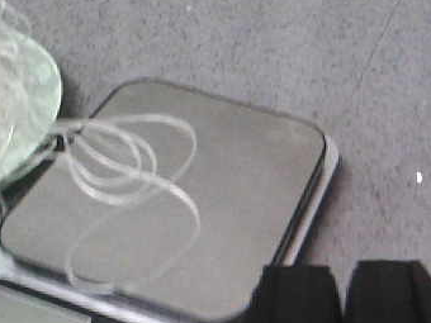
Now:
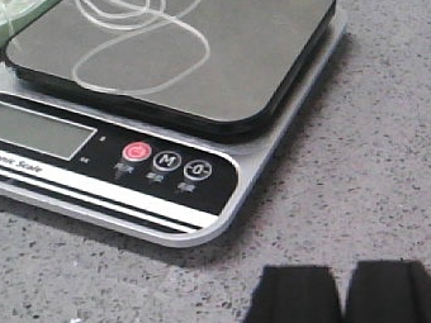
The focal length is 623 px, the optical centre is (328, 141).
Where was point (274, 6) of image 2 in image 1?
[265, 158]
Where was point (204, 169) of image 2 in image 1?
out of view
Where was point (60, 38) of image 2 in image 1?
[53, 214]
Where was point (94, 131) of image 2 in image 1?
[89, 322]
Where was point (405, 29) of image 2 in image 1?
[396, 149]
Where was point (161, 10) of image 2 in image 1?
[153, 172]
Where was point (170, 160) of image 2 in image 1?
out of view
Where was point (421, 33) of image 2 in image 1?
[412, 153]
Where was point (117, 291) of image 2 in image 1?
out of view
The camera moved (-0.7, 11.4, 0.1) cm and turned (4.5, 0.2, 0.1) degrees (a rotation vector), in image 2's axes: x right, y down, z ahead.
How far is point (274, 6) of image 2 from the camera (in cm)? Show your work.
Same point in image 1: (265, 158)
Lens distortion: small
Without the rotation = (265, 158) rotated by (-4.5, -0.2, -0.1) degrees = (263, 207)
Parallax in y = 207 − 6 = 201 px
Pixels from centre = 207 − 141 = 66 px
Depth = (focal length × move down − pixels from centre × move ahead) / parallax = (623 × 11.4 − 66 × 0.1) / 201 = (7102.2 − 6.6) / 201 = 7095.6 / 201 = 35.3 cm
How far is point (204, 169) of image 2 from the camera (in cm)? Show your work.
Same point in image 1: out of view, so can't triangulate
Estimated depth ≈ 27.4 cm
